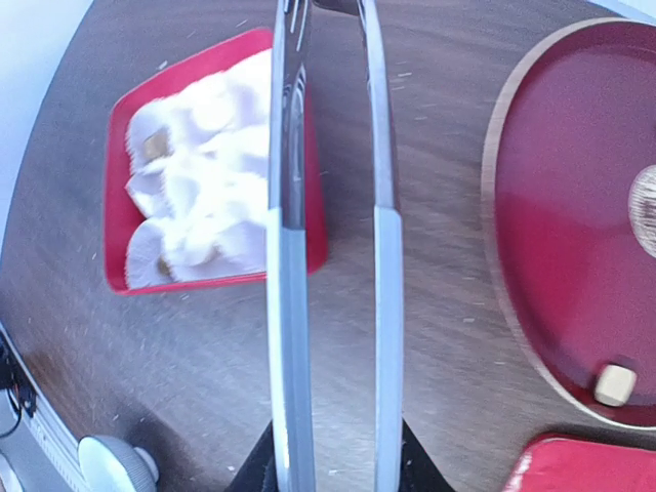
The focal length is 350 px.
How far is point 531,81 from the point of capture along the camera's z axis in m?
0.204

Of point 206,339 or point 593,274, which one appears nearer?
point 593,274

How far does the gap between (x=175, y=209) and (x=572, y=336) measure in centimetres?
31.9

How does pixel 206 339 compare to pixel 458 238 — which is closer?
pixel 458 238

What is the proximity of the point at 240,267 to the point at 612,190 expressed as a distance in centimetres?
27.4

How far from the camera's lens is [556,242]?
0.199 metres

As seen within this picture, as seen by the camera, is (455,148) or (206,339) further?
(206,339)

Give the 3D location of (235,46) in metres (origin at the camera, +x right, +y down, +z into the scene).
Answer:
(-0.077, -0.155, 0.237)

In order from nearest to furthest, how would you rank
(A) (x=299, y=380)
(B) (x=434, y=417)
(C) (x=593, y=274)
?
(A) (x=299, y=380)
(C) (x=593, y=274)
(B) (x=434, y=417)

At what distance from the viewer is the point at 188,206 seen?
274 mm

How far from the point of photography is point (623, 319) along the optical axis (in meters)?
0.178

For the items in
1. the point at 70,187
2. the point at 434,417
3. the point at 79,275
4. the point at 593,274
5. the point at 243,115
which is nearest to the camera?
the point at 593,274

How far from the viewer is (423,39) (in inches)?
9.49

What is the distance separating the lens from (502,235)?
209 mm

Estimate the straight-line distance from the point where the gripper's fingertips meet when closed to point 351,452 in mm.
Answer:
178

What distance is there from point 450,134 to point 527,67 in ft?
0.248

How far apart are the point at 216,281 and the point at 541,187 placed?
8.81 inches

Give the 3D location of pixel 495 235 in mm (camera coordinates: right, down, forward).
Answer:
(96, -5, 190)

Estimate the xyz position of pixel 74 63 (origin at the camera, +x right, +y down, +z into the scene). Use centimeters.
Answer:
(-44.2, -30.8, 42.3)

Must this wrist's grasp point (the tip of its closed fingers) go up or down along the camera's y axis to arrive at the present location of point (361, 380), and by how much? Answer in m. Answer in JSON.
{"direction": "down", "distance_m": 0.044}

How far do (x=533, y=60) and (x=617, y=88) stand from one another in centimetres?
8.3

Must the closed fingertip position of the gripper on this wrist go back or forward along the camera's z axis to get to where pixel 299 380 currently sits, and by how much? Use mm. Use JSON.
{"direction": "back", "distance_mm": 27}

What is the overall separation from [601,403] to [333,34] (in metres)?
0.356

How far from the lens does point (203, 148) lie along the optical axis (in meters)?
0.272

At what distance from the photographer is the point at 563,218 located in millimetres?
199

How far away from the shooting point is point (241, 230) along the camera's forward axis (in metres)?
0.254

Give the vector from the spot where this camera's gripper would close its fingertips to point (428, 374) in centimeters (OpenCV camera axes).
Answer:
(6.5, 3.6, 13.1)
